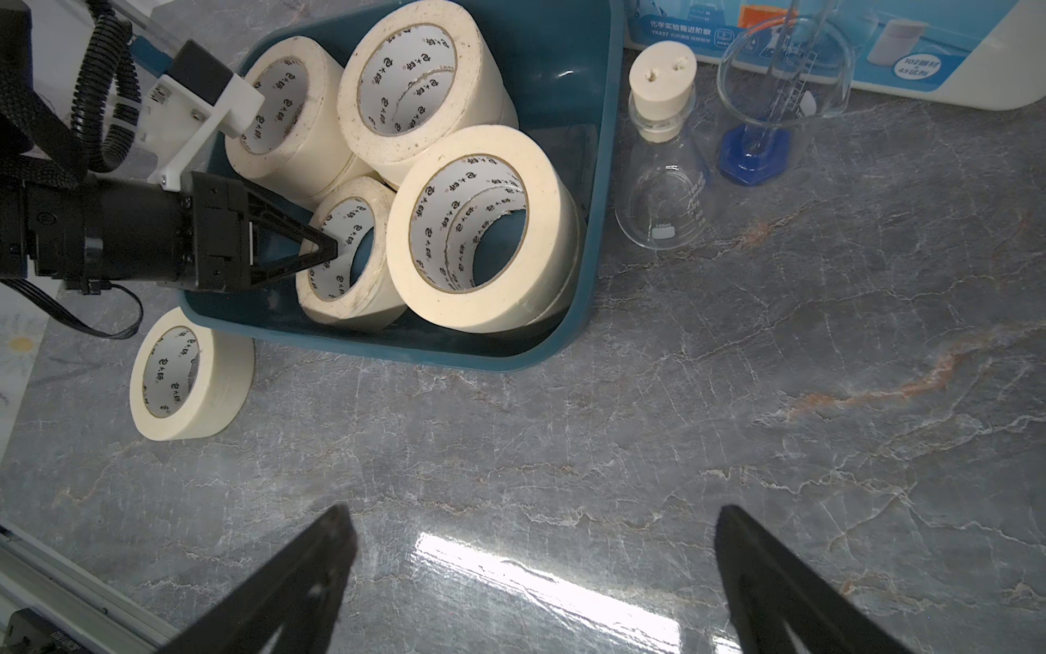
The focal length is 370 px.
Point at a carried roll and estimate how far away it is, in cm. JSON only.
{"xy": [485, 173], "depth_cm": 24.1}
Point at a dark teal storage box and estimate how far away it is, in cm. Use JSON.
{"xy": [553, 42], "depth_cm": 28.1}
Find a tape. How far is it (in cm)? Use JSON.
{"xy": [198, 398], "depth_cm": 33.0}
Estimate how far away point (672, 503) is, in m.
0.224
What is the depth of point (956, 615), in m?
0.176
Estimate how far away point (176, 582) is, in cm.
34.8
